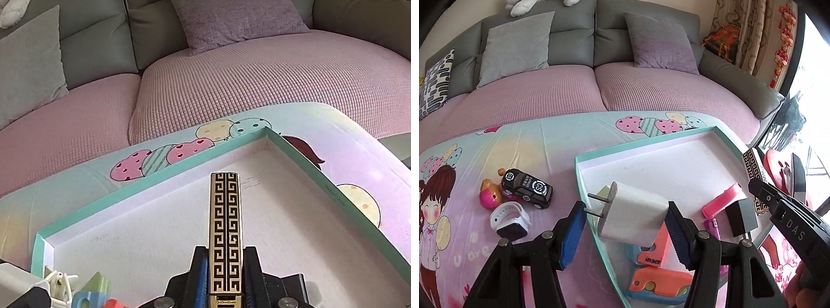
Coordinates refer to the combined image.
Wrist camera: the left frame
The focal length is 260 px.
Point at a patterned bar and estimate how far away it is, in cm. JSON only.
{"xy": [226, 226], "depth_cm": 11.9}
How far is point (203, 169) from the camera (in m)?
0.279
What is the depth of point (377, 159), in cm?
26.4
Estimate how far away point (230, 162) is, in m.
0.287
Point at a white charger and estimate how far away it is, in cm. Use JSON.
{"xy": [9, 285], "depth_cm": 12.1}
